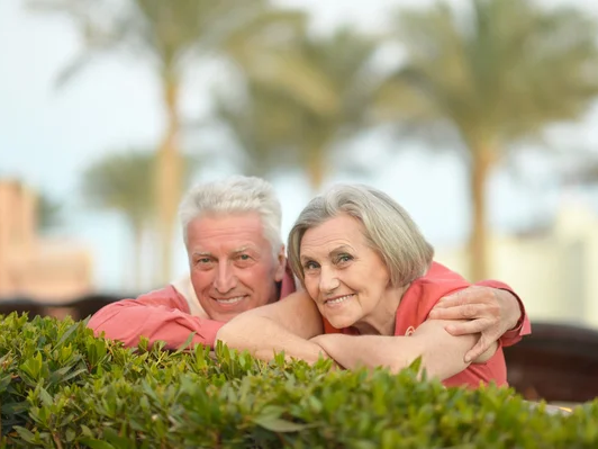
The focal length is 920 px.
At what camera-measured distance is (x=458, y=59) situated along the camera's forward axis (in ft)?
64.2

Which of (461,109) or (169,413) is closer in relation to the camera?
(169,413)

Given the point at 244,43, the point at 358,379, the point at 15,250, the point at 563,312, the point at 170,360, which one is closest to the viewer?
the point at 358,379

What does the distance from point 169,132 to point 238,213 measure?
1704cm

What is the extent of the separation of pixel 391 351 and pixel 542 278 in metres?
34.7

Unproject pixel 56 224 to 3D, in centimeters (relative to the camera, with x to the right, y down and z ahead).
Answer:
(-1236, 0, 4692)

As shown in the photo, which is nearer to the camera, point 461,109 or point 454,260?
point 461,109

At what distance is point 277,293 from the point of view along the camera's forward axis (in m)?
3.49

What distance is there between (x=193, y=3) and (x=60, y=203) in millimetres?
31537

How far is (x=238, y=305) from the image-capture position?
3337 mm

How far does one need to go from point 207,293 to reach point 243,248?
0.23 metres

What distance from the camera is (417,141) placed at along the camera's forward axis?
22.6 m

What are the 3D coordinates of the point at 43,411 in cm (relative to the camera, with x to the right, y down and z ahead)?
(-61, 45, 221)

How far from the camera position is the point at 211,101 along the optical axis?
26.3 m

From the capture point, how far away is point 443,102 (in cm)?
2000

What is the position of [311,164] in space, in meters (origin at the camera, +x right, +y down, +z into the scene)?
(0.36, -1.66, 25.54)

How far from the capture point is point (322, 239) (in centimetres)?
272

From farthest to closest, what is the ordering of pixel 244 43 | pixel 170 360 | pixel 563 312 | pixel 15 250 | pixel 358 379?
pixel 563 312
pixel 15 250
pixel 244 43
pixel 170 360
pixel 358 379

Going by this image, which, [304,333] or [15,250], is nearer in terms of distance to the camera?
[304,333]

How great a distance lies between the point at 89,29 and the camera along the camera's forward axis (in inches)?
746

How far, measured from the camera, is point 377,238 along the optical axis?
8.83ft

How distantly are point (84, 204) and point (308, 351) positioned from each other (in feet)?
126

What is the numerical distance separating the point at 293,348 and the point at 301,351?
3 cm
